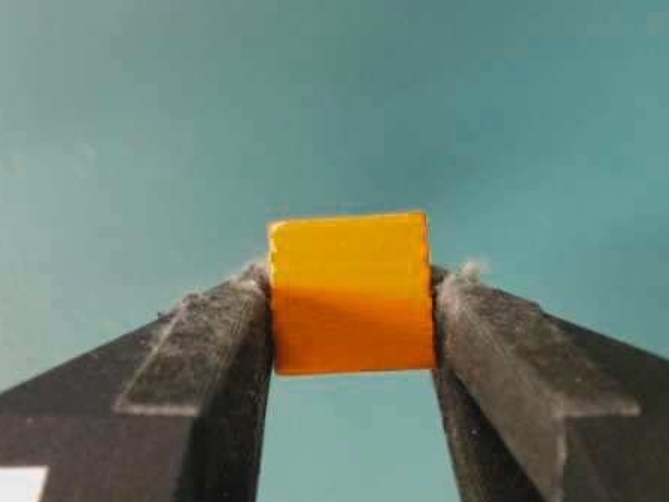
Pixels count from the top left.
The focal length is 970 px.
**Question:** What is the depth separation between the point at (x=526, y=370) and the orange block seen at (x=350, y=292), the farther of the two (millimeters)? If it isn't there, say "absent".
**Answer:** around 28 mm

